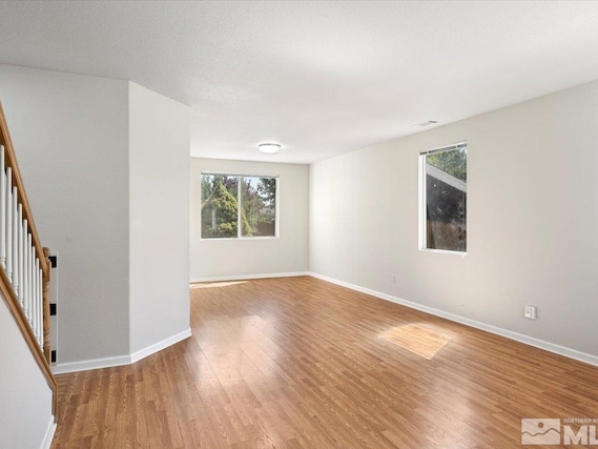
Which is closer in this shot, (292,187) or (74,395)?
(74,395)

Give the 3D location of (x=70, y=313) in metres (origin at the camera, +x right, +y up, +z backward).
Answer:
(-1.99, -0.78, -3.15)

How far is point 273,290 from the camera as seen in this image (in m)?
6.76

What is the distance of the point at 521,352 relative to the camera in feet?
11.9

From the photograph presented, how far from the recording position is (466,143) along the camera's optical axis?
4.69 m

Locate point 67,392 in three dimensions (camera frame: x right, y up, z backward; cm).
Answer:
(-175, -127, -273)

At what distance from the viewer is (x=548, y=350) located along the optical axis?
369 cm

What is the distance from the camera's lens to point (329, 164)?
25.4 ft

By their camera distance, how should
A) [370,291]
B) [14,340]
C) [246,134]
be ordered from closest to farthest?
[14,340] → [246,134] → [370,291]

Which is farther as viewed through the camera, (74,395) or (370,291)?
(370,291)

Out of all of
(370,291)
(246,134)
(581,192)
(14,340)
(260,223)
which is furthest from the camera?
(260,223)

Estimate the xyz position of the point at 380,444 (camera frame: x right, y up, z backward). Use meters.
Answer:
(0.47, -1.26, -2.10)

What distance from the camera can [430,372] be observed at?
3.14 m

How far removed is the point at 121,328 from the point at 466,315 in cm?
397

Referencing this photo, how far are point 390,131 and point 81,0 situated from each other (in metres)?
4.16

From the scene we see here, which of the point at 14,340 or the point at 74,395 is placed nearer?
the point at 14,340

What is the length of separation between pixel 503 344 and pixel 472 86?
266 centimetres

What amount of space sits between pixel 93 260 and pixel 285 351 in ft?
6.54

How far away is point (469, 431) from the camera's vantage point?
2254 millimetres

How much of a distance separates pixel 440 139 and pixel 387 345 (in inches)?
114

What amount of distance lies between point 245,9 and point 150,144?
186cm

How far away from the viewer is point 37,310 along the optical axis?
2248 mm

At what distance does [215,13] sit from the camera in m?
2.27
